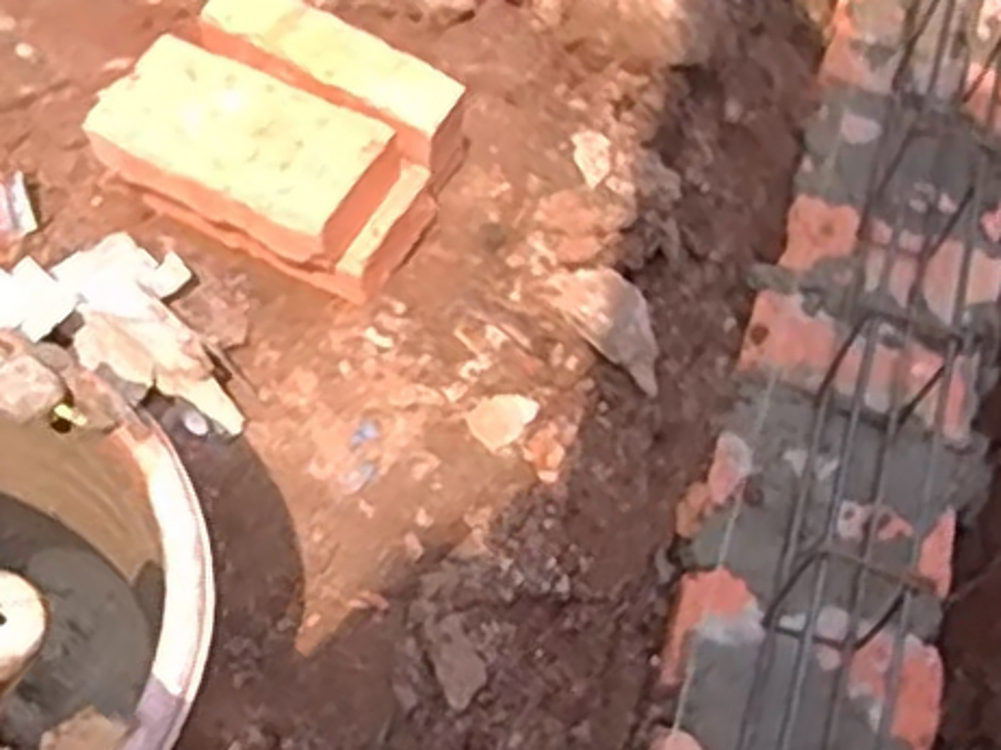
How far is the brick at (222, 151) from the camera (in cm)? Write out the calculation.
Opposite edges: (113, 84), (375, 211)
True span ≈ 19.4 cm
Span in pixels = √((375 - 113)² + (211 - 84)²) = 291 px
Focal length ≈ 1270 px
Distance = focal length · true span / span in pixels = 1270 · 19.4 / 291 = 84.7 cm
